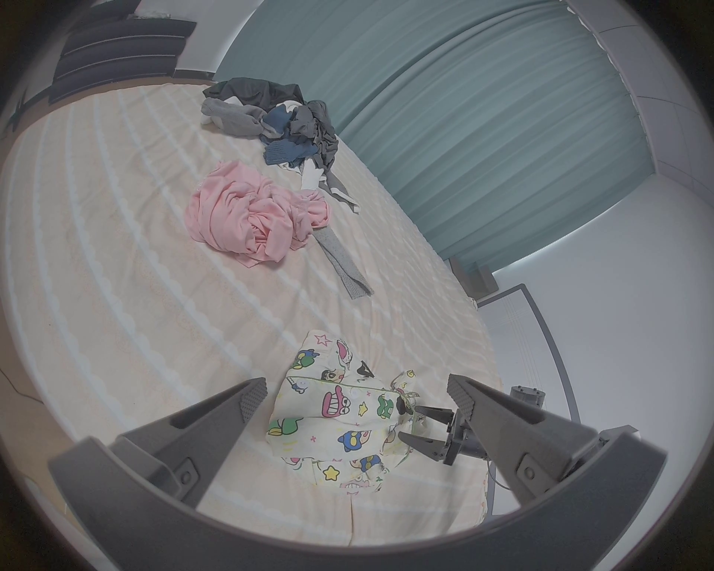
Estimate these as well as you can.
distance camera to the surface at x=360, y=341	39.6cm.
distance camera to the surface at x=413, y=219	147.6cm.
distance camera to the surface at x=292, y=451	16.9cm.
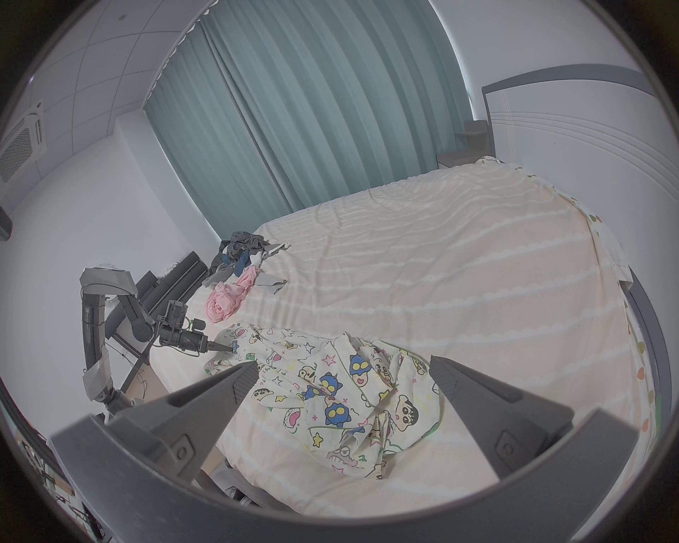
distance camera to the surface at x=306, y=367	32.4cm.
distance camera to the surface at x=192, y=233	218.8cm.
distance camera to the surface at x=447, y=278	36.3cm.
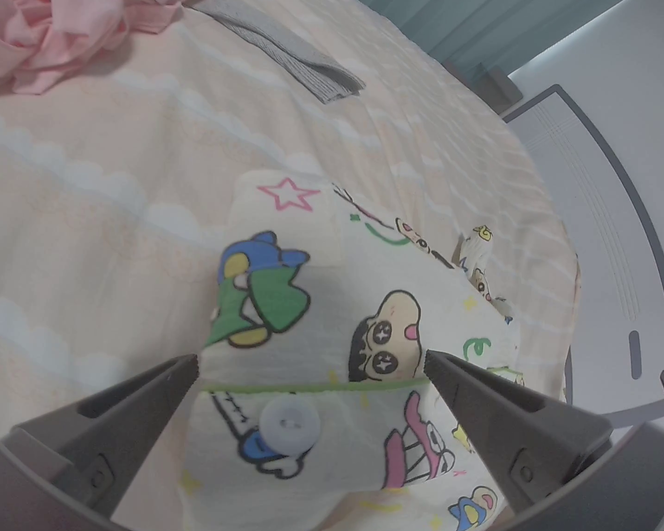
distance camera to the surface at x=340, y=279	9.4cm.
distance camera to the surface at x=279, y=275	8.6cm.
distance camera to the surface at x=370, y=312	9.7cm.
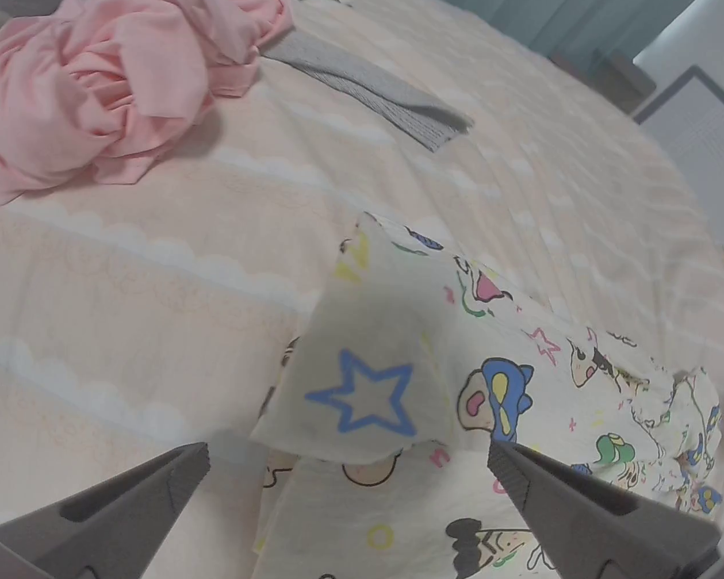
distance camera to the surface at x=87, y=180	13.2cm.
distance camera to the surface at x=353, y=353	7.3cm.
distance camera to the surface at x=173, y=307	12.6cm.
